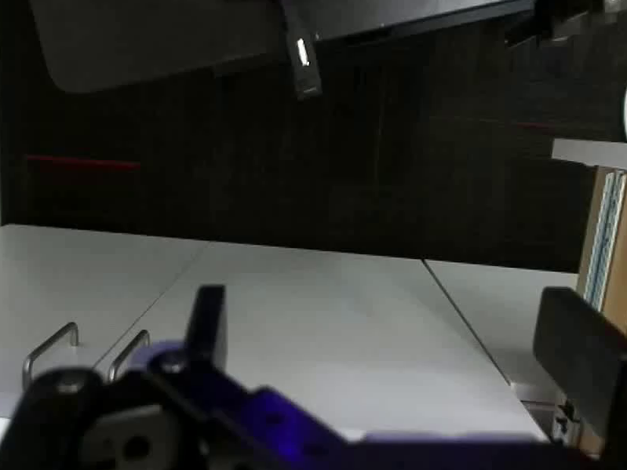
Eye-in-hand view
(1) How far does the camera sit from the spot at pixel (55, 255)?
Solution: 103.2 cm
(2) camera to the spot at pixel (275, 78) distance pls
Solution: 131.9 cm
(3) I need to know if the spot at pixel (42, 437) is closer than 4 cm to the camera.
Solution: no
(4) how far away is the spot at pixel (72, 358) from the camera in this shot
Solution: 59.6 cm
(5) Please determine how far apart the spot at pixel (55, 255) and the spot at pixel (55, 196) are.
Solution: 40.6 cm
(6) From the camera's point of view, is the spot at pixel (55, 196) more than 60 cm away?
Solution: yes
